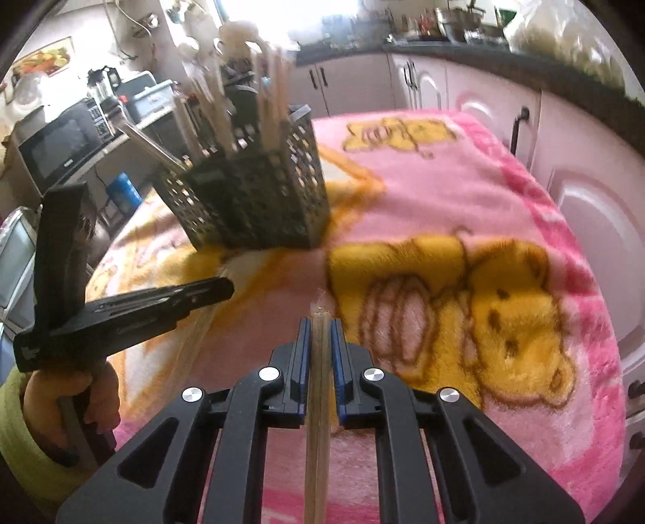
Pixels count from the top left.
**Question:** Depth of the spot at pixel (332,63) minus depth of the spot at pixel (287,356) (cm)? Digits only.
**Answer:** 94.5

**Question:** Can you see whether the spot at pixel (344,421) or the spot at pixel (498,260) is farther from the camera?
**Answer:** spot at pixel (498,260)

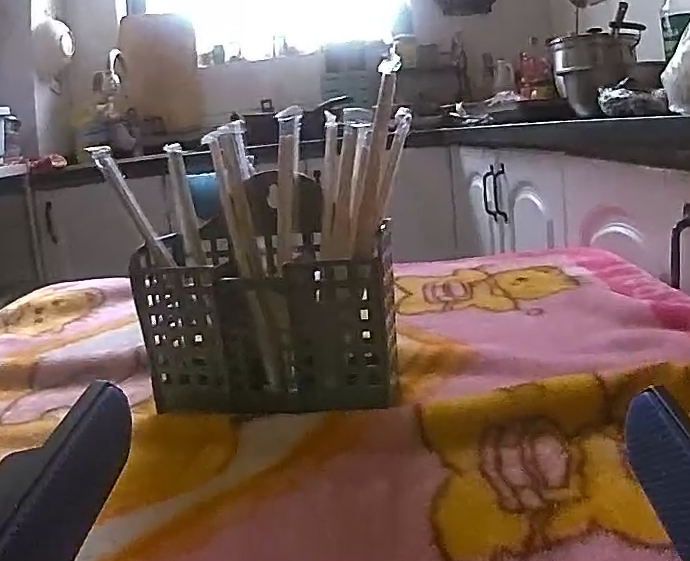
**Question:** Depth of the spot at pixel (34,379) minus depth of the spot at pixel (180,395) (cm)? Digits only.
**Answer:** 7.2

**Question:** Can you see whether the spot at pixel (66,475) or the spot at pixel (359,472) is farther from the camera?
**Answer:** spot at pixel (359,472)

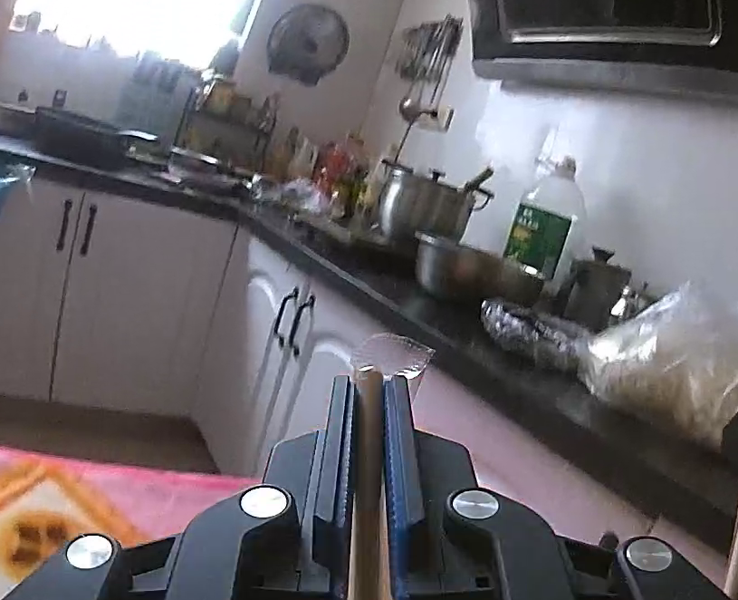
**Question:** Depth of the spot at pixel (477,94) minus depth of the spot at pixel (92,447) (cm)? Digits only.
**Answer:** 32.2

**Question:** Can you see whether the spot at pixel (349,54) or the spot at pixel (601,139) is farther from the camera?
**Answer:** spot at pixel (349,54)

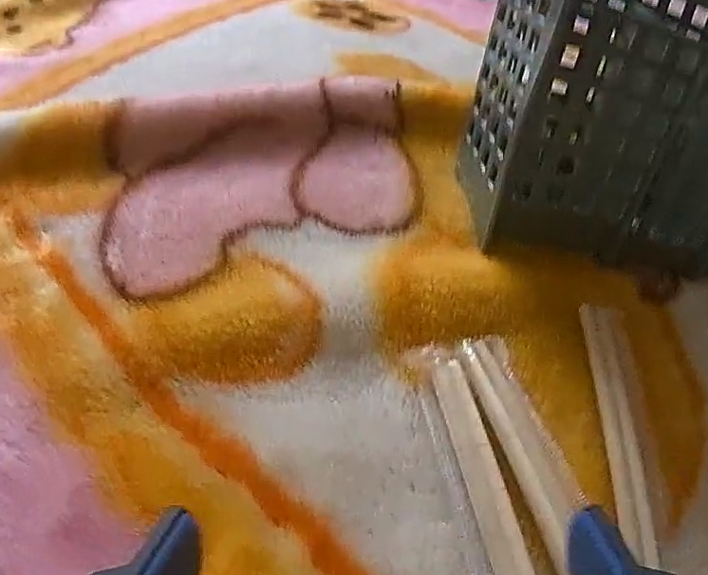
**Question:** Depth of the spot at pixel (36,21) minus depth of the spot at pixel (354,535) (cm)? Digits only.
**Answer:** 22.6

**Question:** Can you see whether the spot at pixel (7,130) or the spot at pixel (502,552) is farther from the camera?
**Answer:** spot at pixel (7,130)

